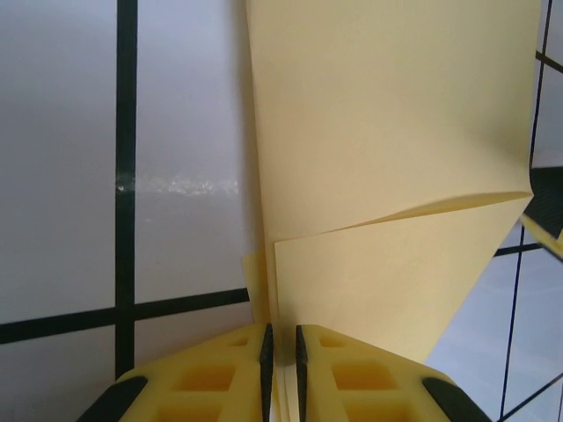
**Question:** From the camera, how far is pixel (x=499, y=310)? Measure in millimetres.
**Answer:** 182 mm

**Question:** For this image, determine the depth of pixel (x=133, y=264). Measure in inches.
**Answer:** 3.0 in

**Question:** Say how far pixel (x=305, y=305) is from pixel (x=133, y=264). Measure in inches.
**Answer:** 2.1 in

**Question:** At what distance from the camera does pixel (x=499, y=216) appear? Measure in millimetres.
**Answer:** 163 mm

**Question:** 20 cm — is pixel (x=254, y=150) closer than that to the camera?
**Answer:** yep

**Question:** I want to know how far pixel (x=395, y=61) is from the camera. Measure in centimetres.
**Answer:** 12.0 cm

